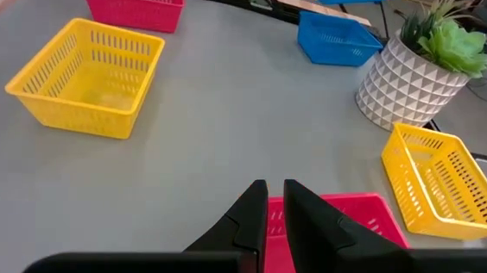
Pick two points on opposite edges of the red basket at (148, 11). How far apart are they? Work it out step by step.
True span ≈ 13.4 cm
Edge pixels: (91, 13), (180, 13)
Span in the image = 180 − 91 = 89 px
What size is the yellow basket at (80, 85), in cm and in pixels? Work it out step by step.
True span ≈ 11.4 cm
Edge pixels: (28, 63), (146, 92)
Span in the image = √((146 − 28)² + (92 − 63)²) = 122 px
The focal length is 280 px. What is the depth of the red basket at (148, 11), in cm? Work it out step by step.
Distance from the camera = focal length × true span / span in the image = 280 × 13.4 / 89 = 42.2 cm
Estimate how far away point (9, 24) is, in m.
0.388
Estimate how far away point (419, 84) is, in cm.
39.5
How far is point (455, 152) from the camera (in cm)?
39.3
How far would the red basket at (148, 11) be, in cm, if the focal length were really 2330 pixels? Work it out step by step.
Distance from the camera = focal length × true span / span in the image = 2330 × 13.4 / 89 = 350.8 cm
